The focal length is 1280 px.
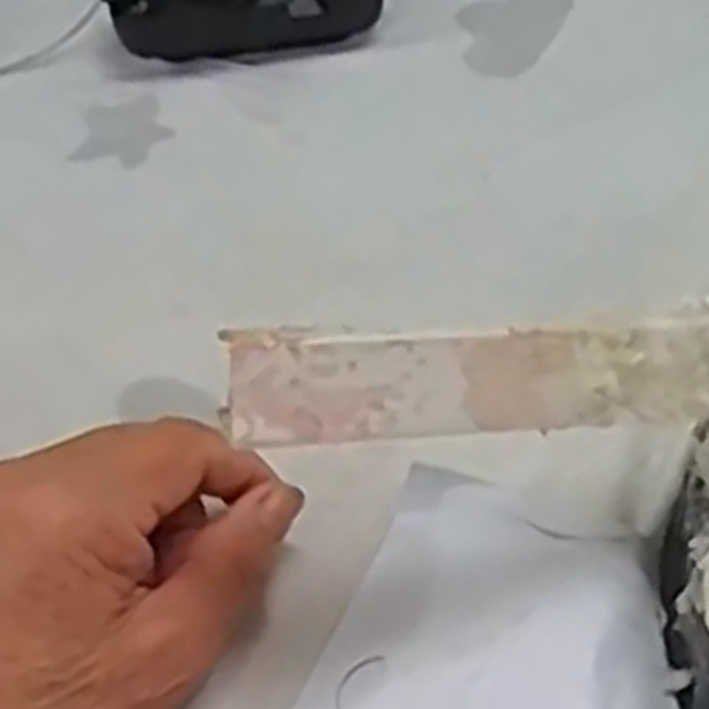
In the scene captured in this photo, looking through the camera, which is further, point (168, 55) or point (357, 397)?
point (168, 55)

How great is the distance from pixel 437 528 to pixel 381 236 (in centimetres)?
13.8

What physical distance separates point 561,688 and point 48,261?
0.246 m

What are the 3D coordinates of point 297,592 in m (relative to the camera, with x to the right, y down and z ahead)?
(-0.016, 0.068, 0.358)

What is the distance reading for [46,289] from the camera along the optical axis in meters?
0.453

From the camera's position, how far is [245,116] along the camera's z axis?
51.2cm

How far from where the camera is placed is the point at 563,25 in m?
0.540

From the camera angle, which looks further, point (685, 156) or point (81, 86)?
point (81, 86)

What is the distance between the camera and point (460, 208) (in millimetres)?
471

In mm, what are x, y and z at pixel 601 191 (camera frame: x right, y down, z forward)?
(90, -59, 471)

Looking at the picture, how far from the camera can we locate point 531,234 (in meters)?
0.460

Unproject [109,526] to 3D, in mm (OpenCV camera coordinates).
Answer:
(-60, 42, 314)

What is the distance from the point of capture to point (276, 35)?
537 millimetres

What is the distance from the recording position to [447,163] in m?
0.485

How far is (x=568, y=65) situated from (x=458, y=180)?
0.084 metres

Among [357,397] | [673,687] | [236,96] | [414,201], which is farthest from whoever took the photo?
[236,96]

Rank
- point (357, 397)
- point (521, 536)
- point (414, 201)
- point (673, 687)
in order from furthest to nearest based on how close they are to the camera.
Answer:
point (414, 201)
point (521, 536)
point (673, 687)
point (357, 397)

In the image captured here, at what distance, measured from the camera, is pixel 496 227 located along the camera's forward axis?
0.463 metres

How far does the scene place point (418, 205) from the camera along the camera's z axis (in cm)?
47.2

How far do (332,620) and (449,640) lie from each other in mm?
36

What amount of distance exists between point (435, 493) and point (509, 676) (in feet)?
0.204

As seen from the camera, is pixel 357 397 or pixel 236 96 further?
pixel 236 96

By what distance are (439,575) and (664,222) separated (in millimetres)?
172
